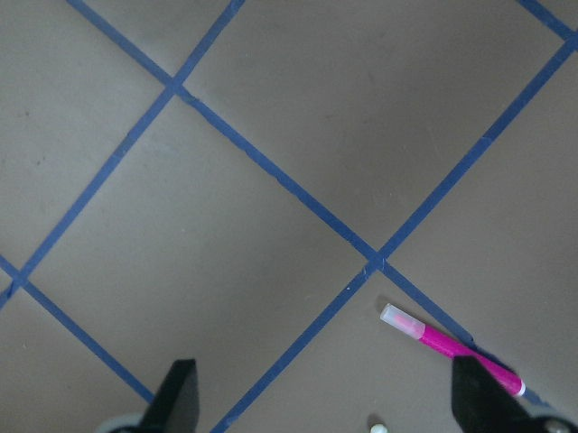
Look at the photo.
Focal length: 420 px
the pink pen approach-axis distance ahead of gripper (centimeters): 19.0
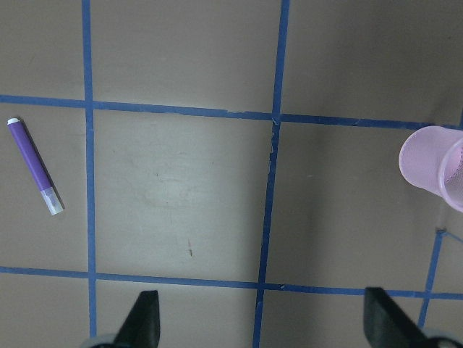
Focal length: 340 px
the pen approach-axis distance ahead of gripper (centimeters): 28.0
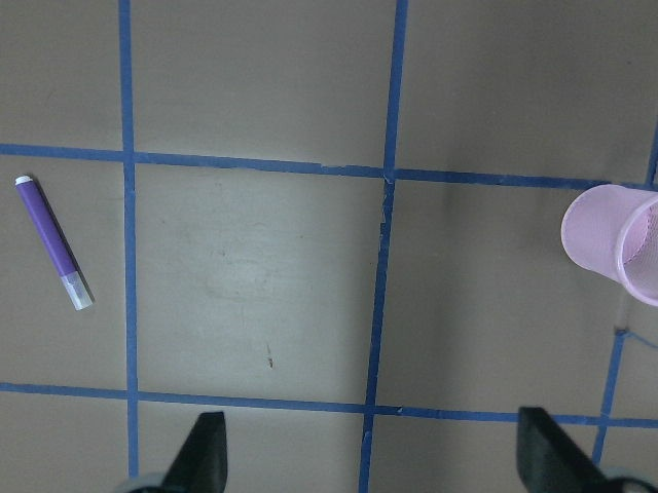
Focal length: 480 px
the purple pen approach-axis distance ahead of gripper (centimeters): 28.7
